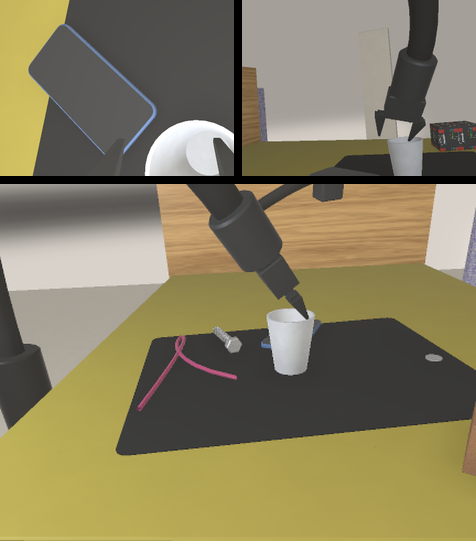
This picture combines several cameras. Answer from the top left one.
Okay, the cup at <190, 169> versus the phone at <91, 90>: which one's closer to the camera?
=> That's the cup.
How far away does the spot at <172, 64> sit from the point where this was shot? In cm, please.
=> I'd estimate 23.7 cm.
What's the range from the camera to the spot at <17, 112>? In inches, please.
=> Maybe 12.7 in.
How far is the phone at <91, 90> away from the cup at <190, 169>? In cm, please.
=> Close to 13.3 cm.
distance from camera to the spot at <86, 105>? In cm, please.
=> It's 26.8 cm away.
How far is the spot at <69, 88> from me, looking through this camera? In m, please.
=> Somewhere near 0.279 m.
